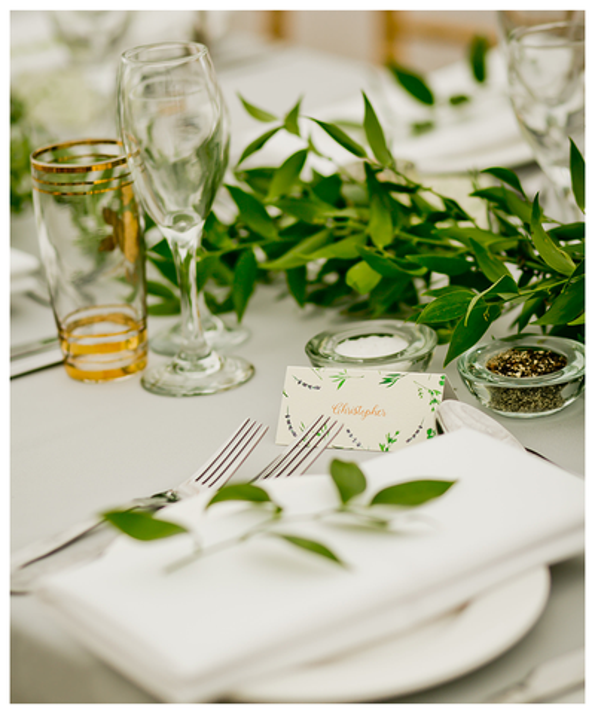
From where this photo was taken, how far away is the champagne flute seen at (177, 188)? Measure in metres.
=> 0.786m
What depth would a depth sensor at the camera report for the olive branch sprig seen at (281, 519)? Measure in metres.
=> 0.581m
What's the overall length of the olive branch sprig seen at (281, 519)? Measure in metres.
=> 0.149m
